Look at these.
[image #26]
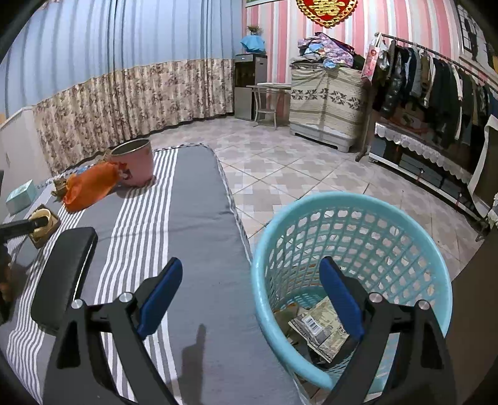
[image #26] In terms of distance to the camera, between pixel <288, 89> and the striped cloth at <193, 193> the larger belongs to pixel <288, 89>.
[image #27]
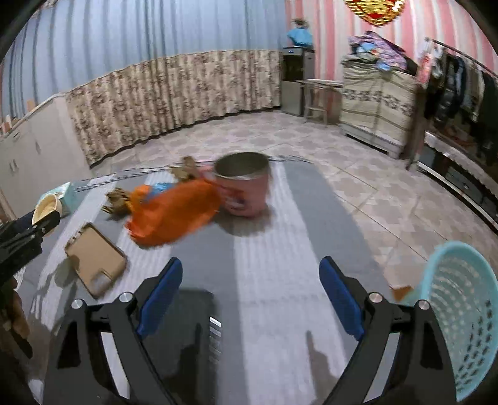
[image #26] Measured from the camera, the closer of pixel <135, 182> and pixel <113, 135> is pixel <135, 182>.
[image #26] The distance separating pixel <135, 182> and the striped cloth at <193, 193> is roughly 0.4 ft.
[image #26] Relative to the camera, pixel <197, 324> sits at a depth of 0.4 ft.
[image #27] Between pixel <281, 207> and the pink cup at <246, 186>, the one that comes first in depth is the pink cup at <246, 186>.
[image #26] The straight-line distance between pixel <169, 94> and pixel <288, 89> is 5.1 ft.
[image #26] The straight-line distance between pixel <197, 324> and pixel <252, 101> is 9.2 ft.
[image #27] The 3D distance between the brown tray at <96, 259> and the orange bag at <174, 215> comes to 0.5 ft.
